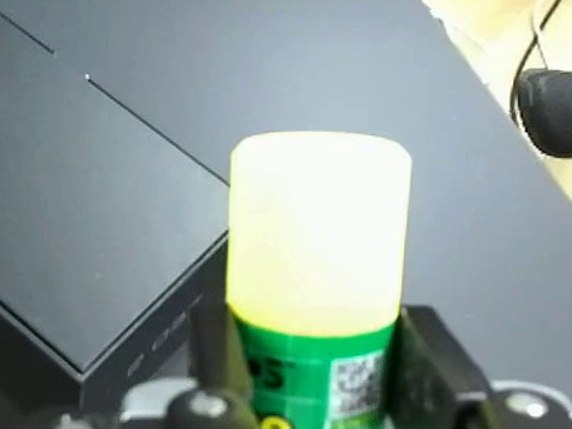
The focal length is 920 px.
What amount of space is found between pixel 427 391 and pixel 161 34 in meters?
0.376

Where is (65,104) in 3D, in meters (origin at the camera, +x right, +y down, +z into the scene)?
(-0.087, -0.044, 0.359)

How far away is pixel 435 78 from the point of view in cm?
51.8

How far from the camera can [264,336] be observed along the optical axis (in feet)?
0.539

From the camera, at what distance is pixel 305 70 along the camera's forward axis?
19.72 inches

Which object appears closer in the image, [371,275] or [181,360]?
[371,275]

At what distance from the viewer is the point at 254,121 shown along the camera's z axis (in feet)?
1.554

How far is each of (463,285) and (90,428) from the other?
0.346m

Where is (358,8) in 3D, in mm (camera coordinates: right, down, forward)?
(39, -116, 537)

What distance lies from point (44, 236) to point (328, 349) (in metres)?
0.187

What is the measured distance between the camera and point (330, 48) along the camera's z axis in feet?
1.688

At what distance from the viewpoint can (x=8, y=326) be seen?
0.308m

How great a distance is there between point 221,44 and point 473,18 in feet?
4.746

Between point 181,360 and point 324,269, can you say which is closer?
point 324,269

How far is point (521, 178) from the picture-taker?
49.1 centimetres

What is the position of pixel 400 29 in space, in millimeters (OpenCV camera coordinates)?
(62, -102, 534)

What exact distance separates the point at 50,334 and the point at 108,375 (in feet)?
0.097

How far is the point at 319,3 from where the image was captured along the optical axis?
0.533m

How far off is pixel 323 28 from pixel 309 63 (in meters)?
0.028

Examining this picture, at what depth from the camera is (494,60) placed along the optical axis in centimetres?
181.0
